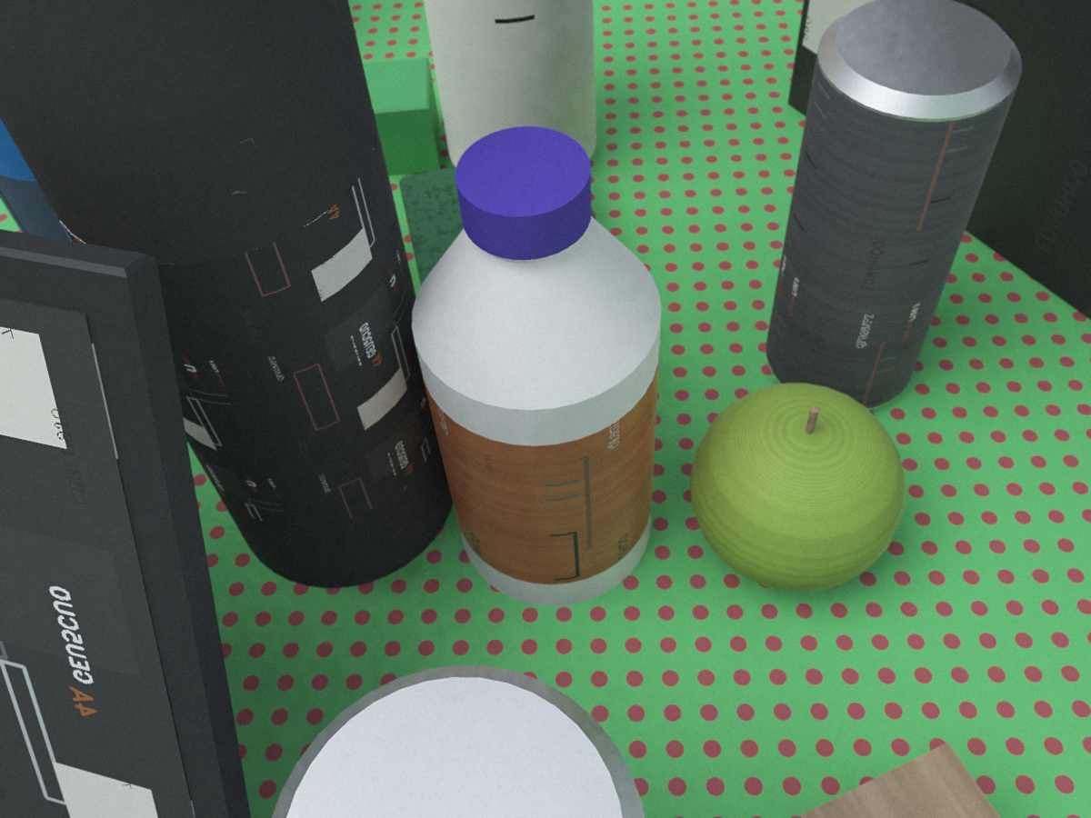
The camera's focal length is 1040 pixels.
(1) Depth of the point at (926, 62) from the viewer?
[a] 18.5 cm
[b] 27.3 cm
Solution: [b]
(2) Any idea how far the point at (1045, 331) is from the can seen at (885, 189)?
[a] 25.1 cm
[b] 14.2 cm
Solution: [b]
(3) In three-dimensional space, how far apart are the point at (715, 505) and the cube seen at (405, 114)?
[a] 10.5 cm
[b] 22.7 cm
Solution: [b]
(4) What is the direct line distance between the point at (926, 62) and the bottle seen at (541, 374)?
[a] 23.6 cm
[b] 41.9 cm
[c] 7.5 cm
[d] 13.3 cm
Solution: [d]
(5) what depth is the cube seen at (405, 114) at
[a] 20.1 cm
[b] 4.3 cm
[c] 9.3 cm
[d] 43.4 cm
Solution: [d]
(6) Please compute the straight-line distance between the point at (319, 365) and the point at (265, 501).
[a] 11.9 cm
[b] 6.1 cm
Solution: [b]
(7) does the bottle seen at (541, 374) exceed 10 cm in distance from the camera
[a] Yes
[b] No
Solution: [a]
